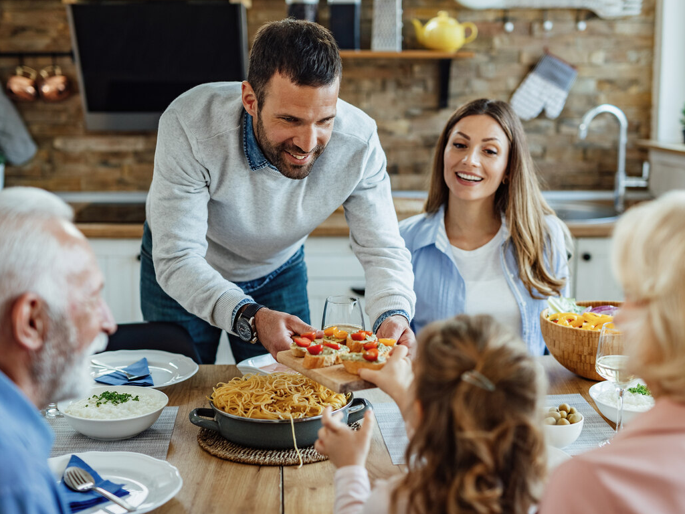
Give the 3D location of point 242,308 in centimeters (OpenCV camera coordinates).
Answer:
(-26, 14, 198)

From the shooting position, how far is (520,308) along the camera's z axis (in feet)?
8.23

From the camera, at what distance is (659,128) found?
3996mm

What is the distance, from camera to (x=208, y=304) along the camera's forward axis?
204 centimetres

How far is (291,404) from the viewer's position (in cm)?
157

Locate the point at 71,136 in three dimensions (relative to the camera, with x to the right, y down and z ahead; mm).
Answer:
(-1458, -650, 4038)

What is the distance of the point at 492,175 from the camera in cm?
254

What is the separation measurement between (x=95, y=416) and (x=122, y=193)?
267 cm

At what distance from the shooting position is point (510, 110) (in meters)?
2.61

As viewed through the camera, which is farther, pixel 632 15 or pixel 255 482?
pixel 632 15

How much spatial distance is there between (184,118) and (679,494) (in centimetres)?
168

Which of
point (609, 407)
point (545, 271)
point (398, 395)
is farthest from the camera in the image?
point (545, 271)

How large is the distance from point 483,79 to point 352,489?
125 inches

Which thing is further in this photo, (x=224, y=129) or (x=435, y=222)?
(x=435, y=222)

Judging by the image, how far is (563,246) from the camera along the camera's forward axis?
2.65m

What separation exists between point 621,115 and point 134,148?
256 cm

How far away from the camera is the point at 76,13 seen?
142 inches

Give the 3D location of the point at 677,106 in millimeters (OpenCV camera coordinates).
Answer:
(1771, -795, 3970)

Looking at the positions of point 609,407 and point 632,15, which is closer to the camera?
point 609,407

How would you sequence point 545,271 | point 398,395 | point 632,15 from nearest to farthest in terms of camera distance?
point 398,395
point 545,271
point 632,15

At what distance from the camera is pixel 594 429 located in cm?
168

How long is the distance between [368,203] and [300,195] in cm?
22

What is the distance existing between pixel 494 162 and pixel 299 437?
1.35 m
